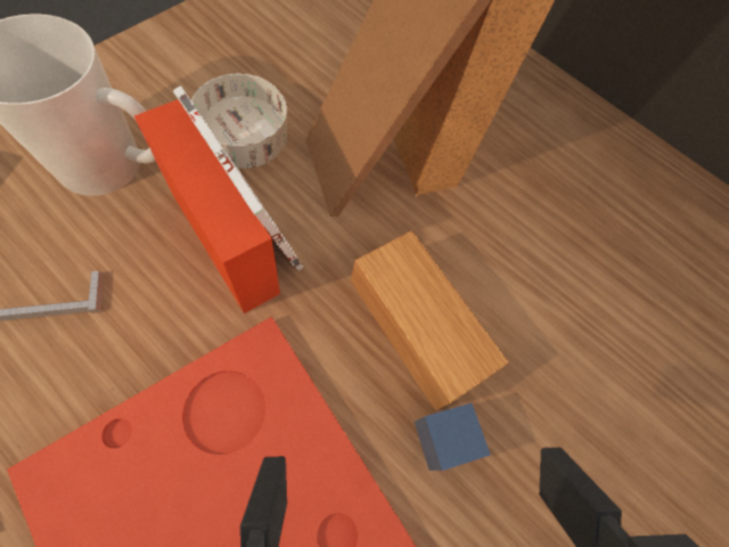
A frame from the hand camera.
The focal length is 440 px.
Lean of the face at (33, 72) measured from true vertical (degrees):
3
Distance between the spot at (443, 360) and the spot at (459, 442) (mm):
51
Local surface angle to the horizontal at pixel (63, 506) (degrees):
0
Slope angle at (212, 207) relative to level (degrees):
0
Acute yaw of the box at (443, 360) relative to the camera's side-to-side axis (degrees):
58
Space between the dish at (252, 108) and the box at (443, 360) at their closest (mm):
131
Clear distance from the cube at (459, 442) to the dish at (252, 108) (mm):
245
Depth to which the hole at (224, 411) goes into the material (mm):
4
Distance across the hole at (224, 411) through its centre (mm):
53
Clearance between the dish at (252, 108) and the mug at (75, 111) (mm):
33
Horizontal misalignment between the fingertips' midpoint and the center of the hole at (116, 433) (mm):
155
